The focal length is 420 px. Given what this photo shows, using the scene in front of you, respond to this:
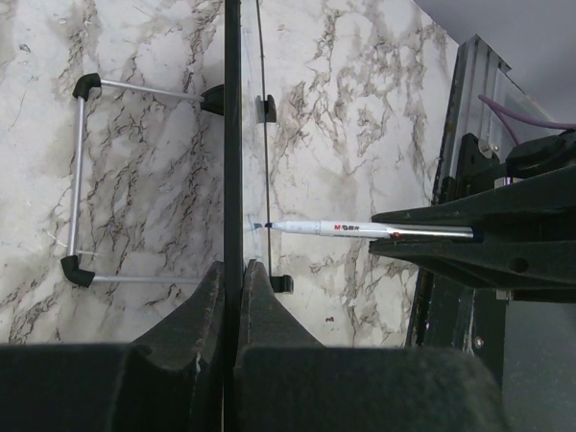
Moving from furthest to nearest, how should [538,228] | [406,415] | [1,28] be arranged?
[1,28] → [538,228] → [406,415]

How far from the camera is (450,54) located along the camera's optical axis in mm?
649

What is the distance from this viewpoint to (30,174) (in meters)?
0.270

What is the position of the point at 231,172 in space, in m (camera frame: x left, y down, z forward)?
(0.017, -0.013, 0.125)

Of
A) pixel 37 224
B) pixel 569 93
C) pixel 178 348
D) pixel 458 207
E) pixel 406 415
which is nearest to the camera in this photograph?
pixel 406 415

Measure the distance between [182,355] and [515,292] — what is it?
0.244m

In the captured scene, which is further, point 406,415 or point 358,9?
point 358,9

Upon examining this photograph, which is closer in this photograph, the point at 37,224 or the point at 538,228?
the point at 538,228

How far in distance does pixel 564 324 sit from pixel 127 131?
60.3 cm

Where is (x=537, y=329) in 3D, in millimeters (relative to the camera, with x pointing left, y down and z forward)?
(-314, 144, 545)

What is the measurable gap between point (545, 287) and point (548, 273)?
1.15 inches

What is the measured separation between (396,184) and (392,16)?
26.4 centimetres

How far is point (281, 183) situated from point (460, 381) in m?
0.361

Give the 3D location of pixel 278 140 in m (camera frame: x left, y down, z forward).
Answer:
(0.010, -0.073, 0.405)

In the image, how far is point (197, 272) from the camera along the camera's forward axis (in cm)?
31.7

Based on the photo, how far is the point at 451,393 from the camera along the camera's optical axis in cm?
3.3

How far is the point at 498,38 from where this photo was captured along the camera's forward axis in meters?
0.687

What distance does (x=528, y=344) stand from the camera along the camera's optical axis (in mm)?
526

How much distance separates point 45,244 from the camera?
0.263m

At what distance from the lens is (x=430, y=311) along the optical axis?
449 mm

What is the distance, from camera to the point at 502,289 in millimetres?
257

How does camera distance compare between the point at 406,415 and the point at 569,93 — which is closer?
the point at 406,415

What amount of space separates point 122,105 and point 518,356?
20.14 inches
